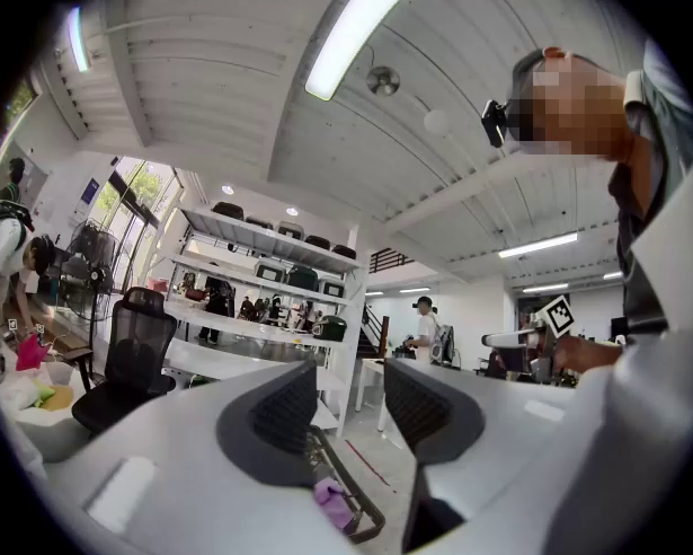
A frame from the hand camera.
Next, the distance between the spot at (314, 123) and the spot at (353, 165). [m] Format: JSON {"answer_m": 0.62}
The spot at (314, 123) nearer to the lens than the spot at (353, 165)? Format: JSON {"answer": true}
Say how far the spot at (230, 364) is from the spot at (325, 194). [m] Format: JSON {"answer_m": 2.34}
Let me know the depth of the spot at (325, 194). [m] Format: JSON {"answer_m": 2.27}
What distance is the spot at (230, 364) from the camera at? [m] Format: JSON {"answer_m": 1.28}
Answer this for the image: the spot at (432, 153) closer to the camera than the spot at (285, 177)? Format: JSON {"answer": true}
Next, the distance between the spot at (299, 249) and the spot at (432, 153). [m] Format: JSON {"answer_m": 1.65}
